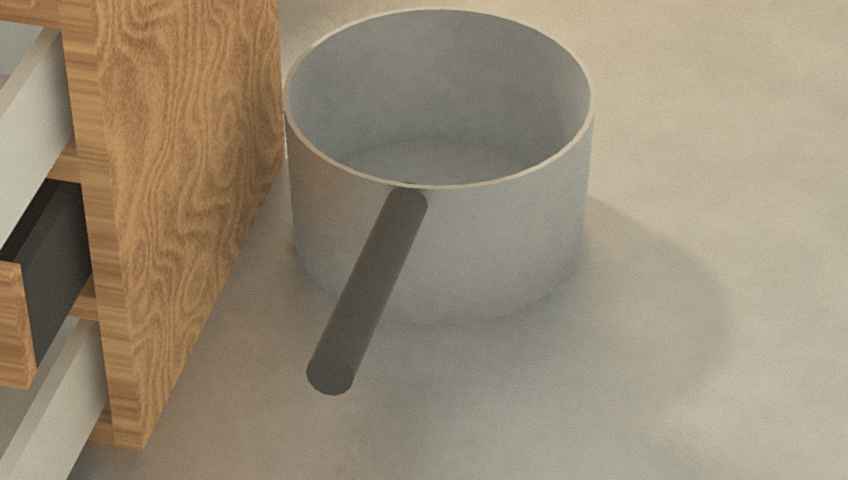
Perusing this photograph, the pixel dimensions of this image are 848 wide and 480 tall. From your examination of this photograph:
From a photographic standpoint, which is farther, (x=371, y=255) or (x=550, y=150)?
(x=550, y=150)

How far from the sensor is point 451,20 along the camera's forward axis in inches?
47.90

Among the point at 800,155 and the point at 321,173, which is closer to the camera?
the point at 321,173

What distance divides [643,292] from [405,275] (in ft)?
0.45

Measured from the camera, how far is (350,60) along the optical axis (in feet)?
3.98

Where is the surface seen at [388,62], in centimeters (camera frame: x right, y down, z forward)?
(-2.1, -10.3, 122.8)

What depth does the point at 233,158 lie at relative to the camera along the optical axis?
3.782 ft

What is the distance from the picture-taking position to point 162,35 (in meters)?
1.00

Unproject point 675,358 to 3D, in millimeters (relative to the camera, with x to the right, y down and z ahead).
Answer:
(133, 63, 1125)

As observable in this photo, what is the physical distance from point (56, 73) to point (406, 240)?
0.20 meters

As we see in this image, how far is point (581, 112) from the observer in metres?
1.18

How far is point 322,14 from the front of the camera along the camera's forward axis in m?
1.38

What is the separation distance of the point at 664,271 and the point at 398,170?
0.17 metres

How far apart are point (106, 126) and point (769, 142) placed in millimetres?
478

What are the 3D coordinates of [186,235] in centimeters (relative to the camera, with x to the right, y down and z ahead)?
(-12.2, -0.2, 109.0)

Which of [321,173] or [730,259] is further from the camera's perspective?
[730,259]

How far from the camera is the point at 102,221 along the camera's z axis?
0.98 m

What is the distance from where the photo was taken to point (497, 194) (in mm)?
1093

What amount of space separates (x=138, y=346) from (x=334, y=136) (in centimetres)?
24.0

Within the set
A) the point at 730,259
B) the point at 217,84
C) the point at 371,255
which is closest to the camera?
the point at 371,255

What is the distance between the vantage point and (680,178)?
49.04 inches

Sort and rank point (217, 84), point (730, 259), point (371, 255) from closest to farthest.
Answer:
point (371, 255) → point (217, 84) → point (730, 259)

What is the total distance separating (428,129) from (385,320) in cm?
16.0
